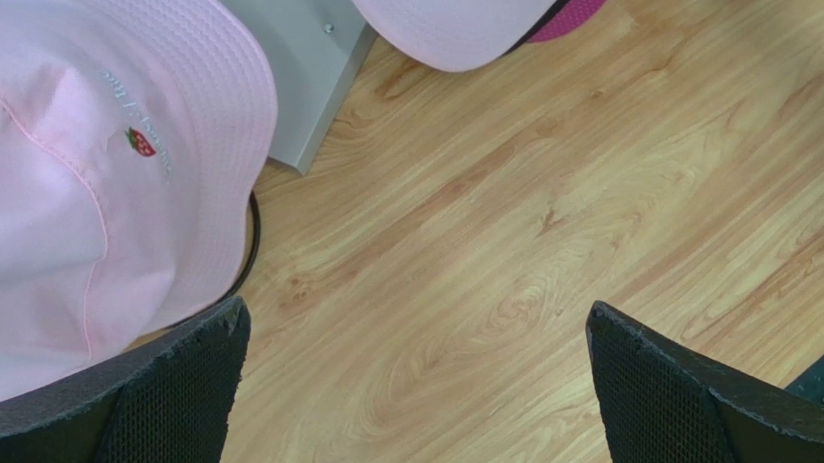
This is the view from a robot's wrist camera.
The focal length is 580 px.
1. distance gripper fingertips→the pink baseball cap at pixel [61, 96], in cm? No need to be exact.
17 cm.
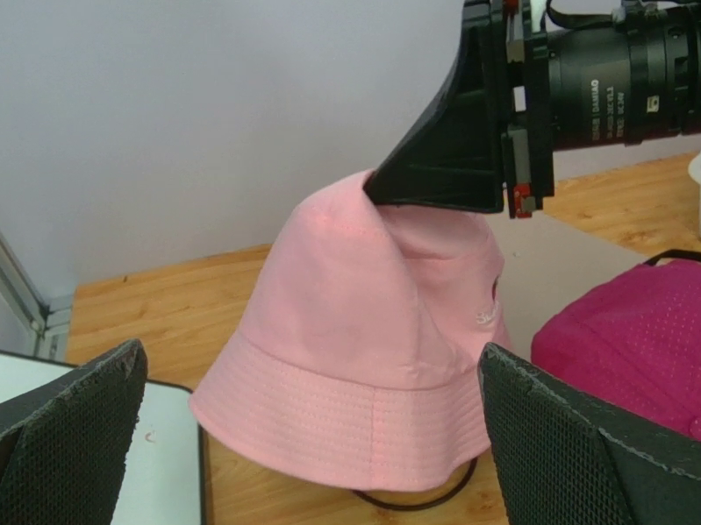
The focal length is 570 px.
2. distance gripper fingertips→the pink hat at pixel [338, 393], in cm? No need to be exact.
21 cm.
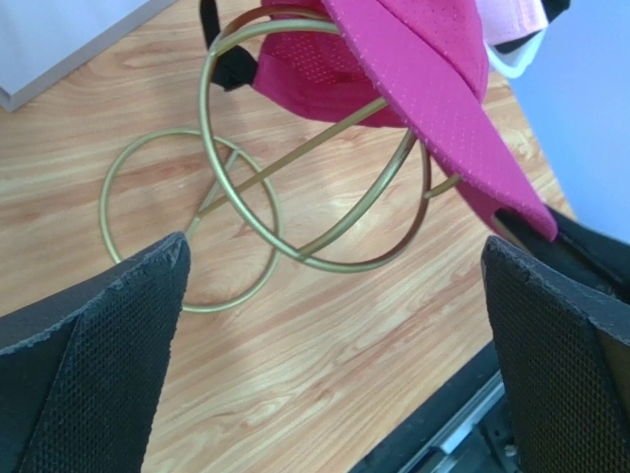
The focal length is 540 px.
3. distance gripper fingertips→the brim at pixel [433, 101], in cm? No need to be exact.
8 cm.
